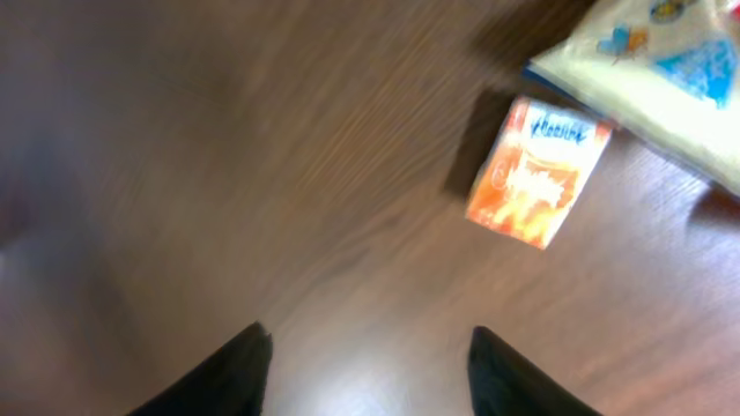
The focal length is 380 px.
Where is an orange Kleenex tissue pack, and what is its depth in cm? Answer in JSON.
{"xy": [550, 143], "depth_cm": 20.3}
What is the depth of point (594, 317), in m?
0.266
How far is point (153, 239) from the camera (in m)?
0.326
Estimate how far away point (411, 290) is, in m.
0.290
